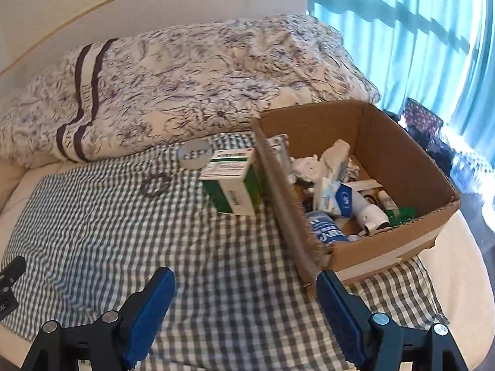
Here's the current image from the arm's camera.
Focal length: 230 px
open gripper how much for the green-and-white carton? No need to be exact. Maybe 95 millimetres.
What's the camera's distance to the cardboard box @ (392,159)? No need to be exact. Somewhere near 347 millimetres.
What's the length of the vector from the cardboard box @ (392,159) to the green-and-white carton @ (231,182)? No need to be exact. Roughly 291 millimetres in a straight line.
